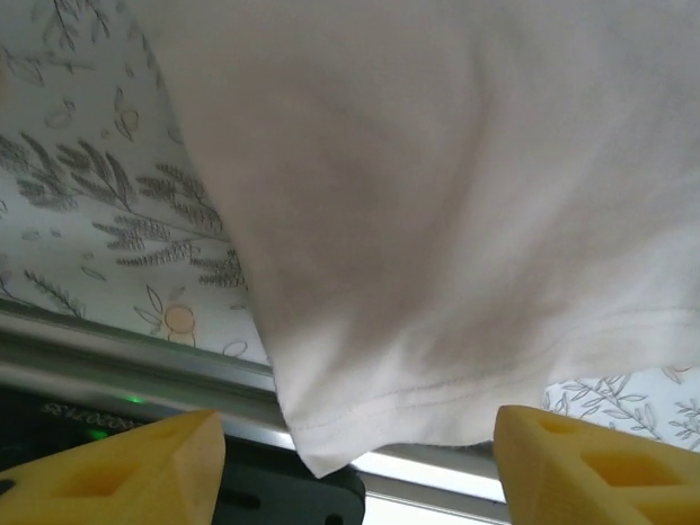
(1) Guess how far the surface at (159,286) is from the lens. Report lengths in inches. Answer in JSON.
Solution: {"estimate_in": 5.8}
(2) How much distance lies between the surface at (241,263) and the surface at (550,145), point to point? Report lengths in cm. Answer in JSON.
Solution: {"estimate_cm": 10.3}
